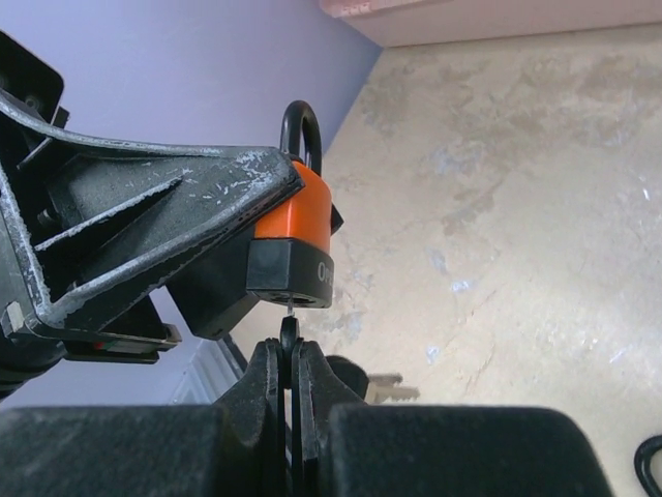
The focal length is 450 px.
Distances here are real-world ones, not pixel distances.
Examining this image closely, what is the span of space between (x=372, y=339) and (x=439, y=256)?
0.373 ft

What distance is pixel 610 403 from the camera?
320 mm

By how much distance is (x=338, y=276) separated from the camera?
0.566 metres

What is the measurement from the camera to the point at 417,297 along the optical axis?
1.535 ft

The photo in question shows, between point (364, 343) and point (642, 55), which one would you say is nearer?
point (642, 55)

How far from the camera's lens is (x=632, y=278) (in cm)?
33.8

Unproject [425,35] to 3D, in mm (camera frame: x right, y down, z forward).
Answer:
(115, -260, 562)

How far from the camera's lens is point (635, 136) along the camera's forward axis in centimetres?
37.1

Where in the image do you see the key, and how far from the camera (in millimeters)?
(290, 331), 135 millimeters

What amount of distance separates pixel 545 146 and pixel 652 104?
8.0 cm

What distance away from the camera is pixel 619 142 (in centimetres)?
37.9

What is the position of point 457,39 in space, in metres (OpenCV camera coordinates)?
(0.148, -0.245, 0.542)

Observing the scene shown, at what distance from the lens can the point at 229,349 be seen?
69.0 centimetres

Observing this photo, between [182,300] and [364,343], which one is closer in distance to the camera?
[182,300]

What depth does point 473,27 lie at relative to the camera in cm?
50.0

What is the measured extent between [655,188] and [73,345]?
392 mm

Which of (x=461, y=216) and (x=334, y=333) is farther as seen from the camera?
(x=334, y=333)

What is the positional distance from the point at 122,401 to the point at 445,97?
0.668 metres

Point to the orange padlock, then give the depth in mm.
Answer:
[297, 223], 132 mm
